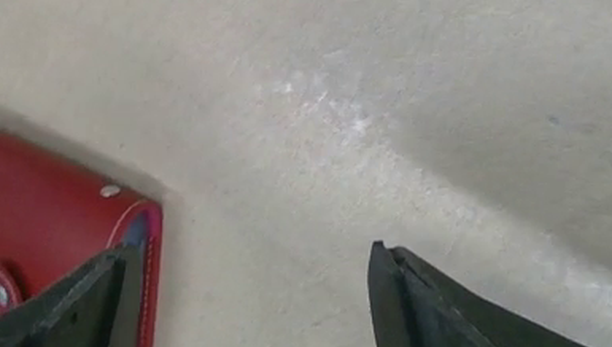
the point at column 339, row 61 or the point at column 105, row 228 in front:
the point at column 339, row 61
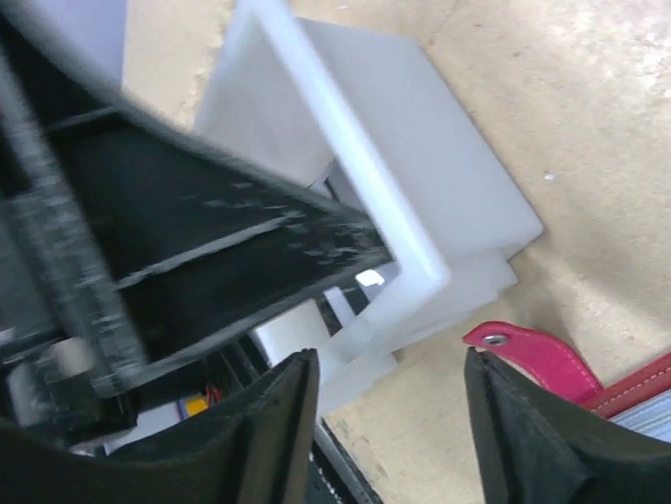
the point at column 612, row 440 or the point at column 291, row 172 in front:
the point at column 612, row 440
